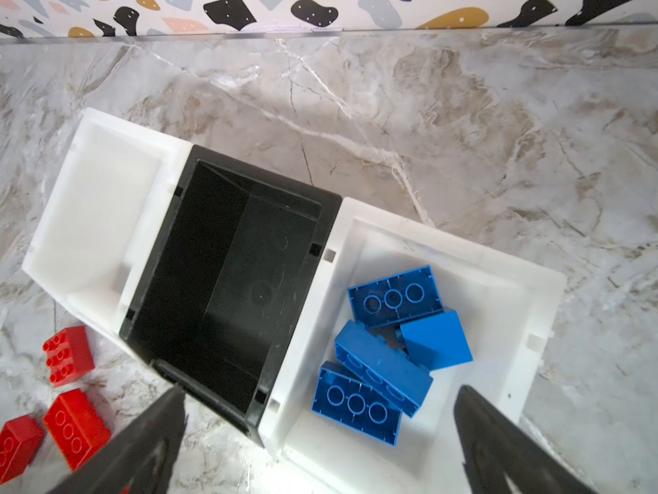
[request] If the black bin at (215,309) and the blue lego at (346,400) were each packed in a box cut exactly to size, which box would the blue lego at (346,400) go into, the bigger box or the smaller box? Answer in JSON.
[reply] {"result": "the smaller box"}
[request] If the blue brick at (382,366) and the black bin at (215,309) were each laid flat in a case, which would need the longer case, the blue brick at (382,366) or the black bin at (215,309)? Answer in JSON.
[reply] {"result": "the black bin"}
